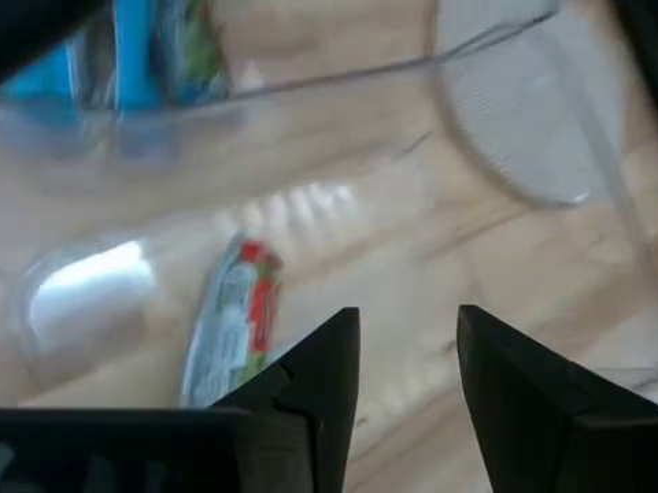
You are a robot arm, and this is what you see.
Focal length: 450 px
Prompt: Camera distance of pixel (351, 130)? Use mm. A rough figure will do. Format: JSON
Response: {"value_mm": 273}

Prompt: So how far away from us is pixel (115, 244) in this picture? Use mm. A rough figure will do. Format: JSON
Response: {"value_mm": 217}

Prompt: please estimate depth for pixel (570, 37)
Use mm. A rough figure will do. Format: JSON
Response: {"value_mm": 368}

Prompt: Compare pixel (81, 182) with pixel (632, 95): which one is closer to the camera? Format: JSON
Response: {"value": "pixel (81, 182)"}

Prompt: From where the camera sits, does pixel (144, 123) lie nearer than pixel (639, 288)? Format: JSON
Response: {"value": true}

Prompt: If you stretched a string from pixel (639, 288) straight to pixel (632, 95), how long would it be? Use mm. A rough figure will do. Format: JSON
Response: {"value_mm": 187}

